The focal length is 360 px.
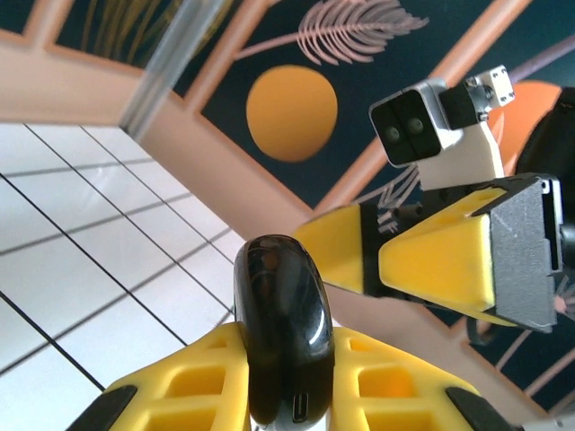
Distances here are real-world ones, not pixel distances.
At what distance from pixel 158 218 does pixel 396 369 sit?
0.520 metres

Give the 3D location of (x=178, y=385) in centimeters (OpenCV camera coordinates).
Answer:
(-2.1, 3.3, 6.8)

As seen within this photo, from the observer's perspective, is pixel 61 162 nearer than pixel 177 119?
Yes

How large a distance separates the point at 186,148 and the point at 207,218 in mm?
192

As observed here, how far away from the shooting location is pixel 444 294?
12.6 cm

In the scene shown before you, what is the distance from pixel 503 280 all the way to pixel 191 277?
419mm

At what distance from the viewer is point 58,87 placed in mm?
549

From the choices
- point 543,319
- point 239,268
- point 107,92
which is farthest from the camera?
point 107,92

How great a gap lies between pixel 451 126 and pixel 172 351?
0.336 metres

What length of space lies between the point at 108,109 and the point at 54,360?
0.530m

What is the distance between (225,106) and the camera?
0.707 metres

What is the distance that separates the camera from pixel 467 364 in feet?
2.253

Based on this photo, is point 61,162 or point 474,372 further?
point 474,372

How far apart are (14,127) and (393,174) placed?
23.57 inches

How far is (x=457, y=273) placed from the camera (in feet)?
0.409

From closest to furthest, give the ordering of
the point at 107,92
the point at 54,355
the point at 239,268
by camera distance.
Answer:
the point at 239,268 < the point at 54,355 < the point at 107,92

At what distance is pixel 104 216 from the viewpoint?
466 millimetres

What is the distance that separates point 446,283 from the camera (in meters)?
0.126

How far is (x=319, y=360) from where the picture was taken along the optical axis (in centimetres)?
7.0

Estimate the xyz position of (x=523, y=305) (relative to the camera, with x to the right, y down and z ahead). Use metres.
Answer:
(0.088, 0.033, 0.130)

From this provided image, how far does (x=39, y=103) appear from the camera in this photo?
0.539 m

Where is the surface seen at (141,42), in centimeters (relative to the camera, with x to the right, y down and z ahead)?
(-25.8, -31.2, 62.9)

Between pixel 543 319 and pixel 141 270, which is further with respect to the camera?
pixel 141 270
